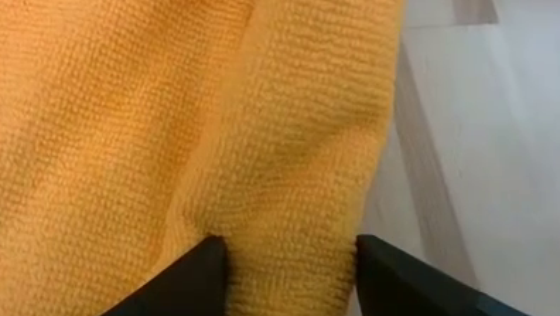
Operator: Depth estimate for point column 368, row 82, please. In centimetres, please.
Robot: Somewhere near 11.2 centimetres.
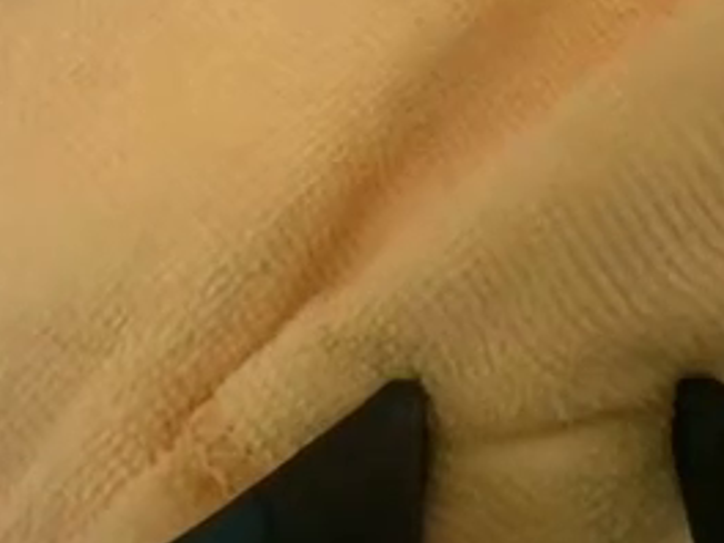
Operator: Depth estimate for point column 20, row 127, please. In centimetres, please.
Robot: Somewhere near 12.2 centimetres.
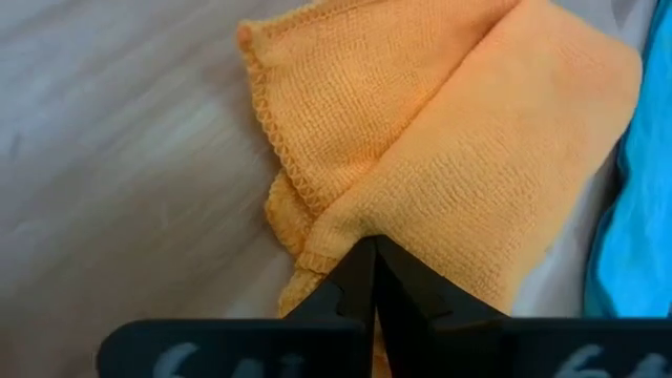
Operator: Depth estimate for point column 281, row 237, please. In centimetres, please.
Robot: Somewhere near 10.5 centimetres.
